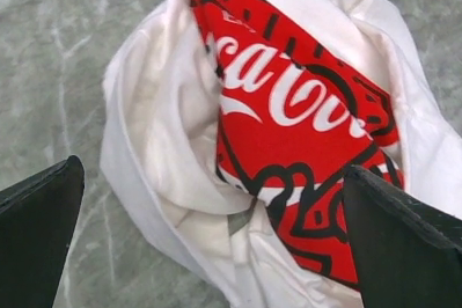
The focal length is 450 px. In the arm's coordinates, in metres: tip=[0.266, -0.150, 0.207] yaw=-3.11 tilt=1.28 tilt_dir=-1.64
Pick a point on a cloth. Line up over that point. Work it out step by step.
Cloth: pixel (169, 79)
Spot straight below the gripper: (133, 242)
Gap right in the picture ≈ 0.007 m
Gap up in the picture ≈ 0.101 m
Picture right, in the arm's axes = (cos(yaw), sin(yaw)) = (cos(-3.11), sin(-3.11)) = (-1.000, -0.032)
Picture up, in the arm's axes = (-sin(yaw), cos(yaw)) = (0.032, -1.000)
Move = gap right · picture right + gap up · picture up = 0.007 · (-1.000, -0.032) + 0.101 · (0.032, -1.000) = (-0.004, -0.101) m
Goal = tip + move = (0.266, -0.150) + (-0.004, -0.101) = (0.262, -0.251) m
Length of the move = √((-0.004)² + (-0.101)²) = 0.101 m
Lined up to begin with (within 0.02 m)? 0.101 ≥ 0.02, so no
